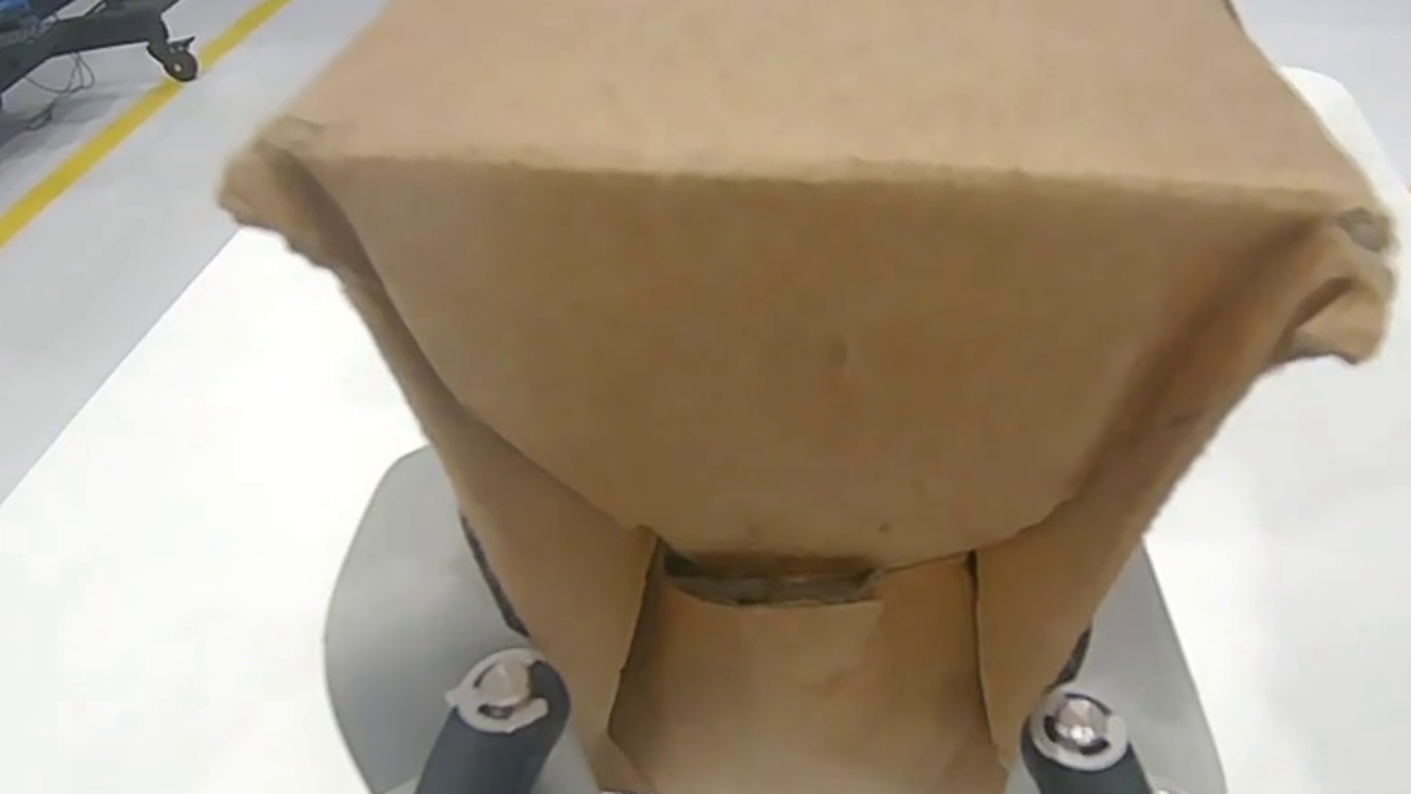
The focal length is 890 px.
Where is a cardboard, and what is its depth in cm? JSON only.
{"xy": [809, 261], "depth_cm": 5.9}
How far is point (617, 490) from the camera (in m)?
0.08
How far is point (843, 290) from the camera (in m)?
0.06
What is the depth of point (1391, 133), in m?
1.56
